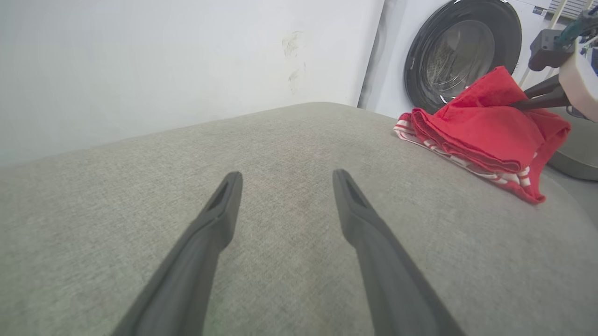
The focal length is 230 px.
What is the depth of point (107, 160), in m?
0.206
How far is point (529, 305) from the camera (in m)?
0.135
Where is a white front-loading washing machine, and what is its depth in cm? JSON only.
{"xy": [445, 41], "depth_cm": 91.0}
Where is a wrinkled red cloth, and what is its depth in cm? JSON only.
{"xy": [499, 140], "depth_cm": 28.8}
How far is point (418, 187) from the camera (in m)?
0.235
